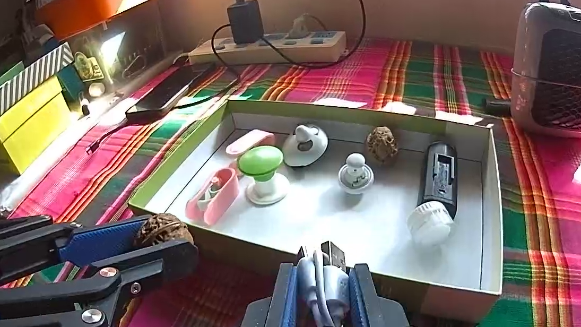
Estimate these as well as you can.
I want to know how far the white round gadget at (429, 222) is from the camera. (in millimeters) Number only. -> 184
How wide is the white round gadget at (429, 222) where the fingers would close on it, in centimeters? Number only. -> 2.6
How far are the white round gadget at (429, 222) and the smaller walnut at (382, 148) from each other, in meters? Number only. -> 0.076
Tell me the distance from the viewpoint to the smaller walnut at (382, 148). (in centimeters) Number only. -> 23.9
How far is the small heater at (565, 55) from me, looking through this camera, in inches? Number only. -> 8.2
